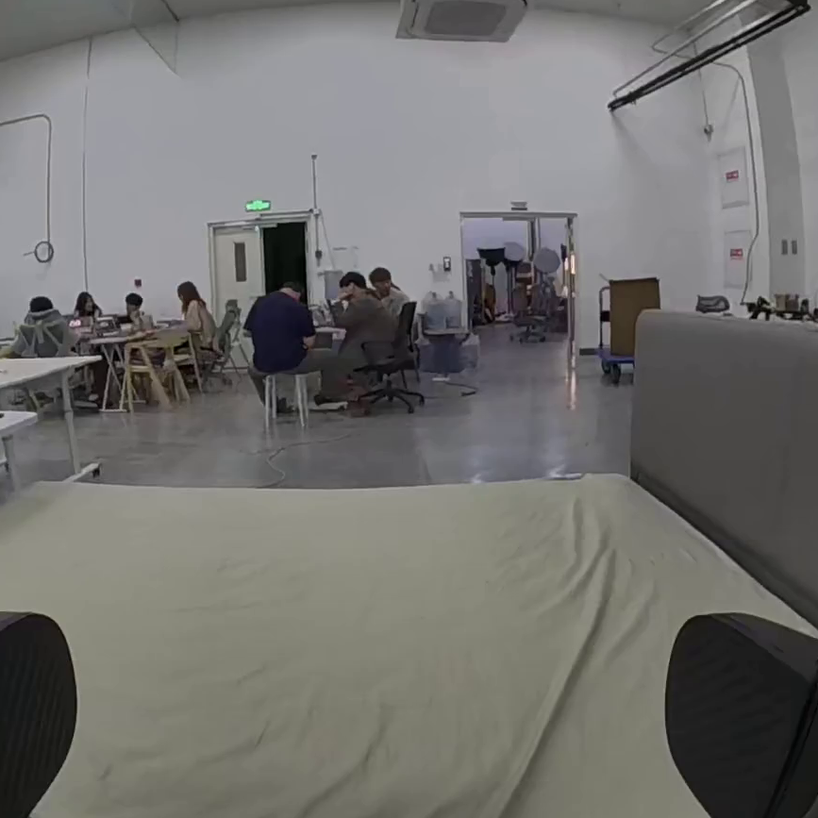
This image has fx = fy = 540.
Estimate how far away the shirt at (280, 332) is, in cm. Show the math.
True size ≈ 62.5 cm
Edges: (271, 292), (290, 370)
Size in pixels = √((290 − 271)² + (370 − 292)²) = 80 px
Depth = focal length × true size / size in pixels = 540 × 62.5 / 80 = 421.9 cm
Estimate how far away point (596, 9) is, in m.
6.427
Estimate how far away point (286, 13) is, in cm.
677.5
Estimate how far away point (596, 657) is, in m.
0.736
